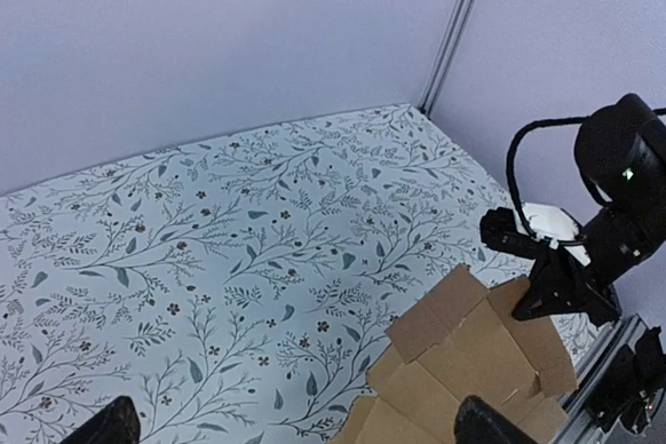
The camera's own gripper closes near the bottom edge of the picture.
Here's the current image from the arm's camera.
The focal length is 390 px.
how far in front of the tool tip is the cardboard box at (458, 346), along the approach
A: 94 millimeters
B: 198 millimeters
B
Relative to the hand, does the cardboard box fall on the left or right?
A: right
B: left
A
